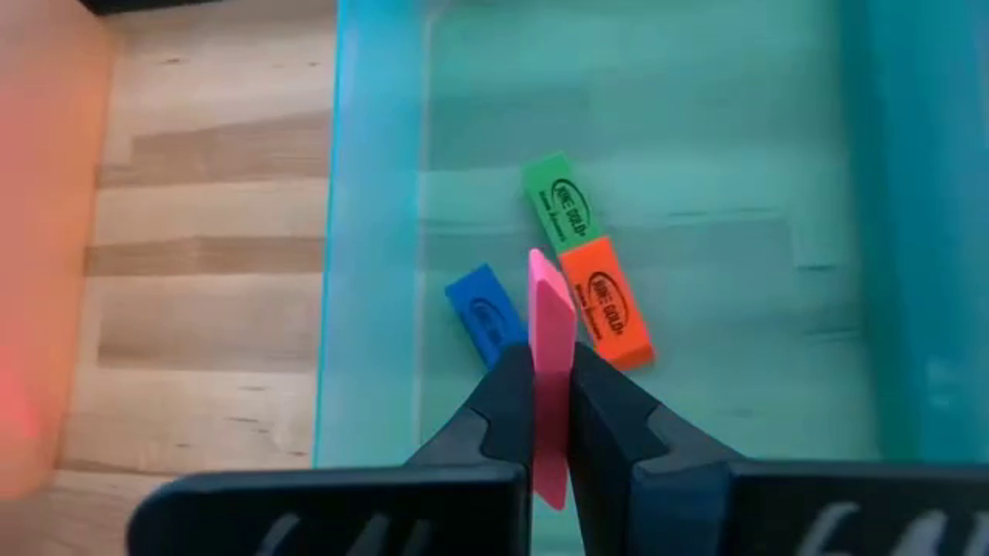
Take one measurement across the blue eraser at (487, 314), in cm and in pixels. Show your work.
Physical span ~ 2.0 cm
Edge pixels: (467, 328), (510, 301)
Apparent span = sqrt((510 - 467)**2 + (328 - 301)**2) = 51 px
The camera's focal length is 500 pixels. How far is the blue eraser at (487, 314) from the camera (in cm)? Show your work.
Distance = focal length * physical span / apparent span = 500 * 2.0 / 51 = 19.6 cm
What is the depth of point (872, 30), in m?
0.182
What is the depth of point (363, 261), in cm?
17.3
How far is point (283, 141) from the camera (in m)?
0.235
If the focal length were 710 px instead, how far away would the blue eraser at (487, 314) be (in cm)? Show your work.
Distance = focal length * physical span / apparent span = 710 * 2.0 / 51 = 27.8 cm
